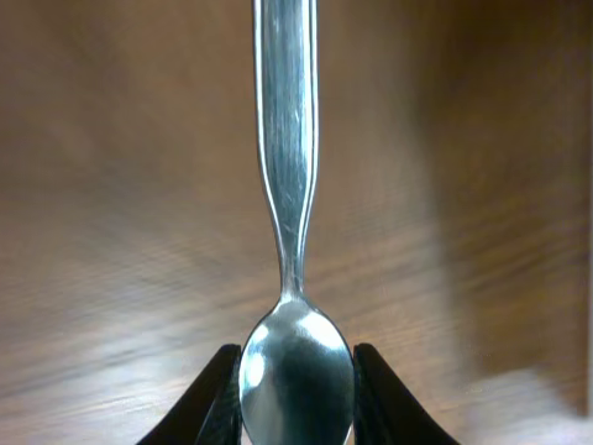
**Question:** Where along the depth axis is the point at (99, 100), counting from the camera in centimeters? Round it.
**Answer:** around 13 cm

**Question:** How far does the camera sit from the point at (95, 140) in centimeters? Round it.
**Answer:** around 13 cm

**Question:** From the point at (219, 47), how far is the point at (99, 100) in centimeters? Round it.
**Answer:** around 4 cm

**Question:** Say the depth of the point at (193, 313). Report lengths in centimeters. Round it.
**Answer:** around 16 cm

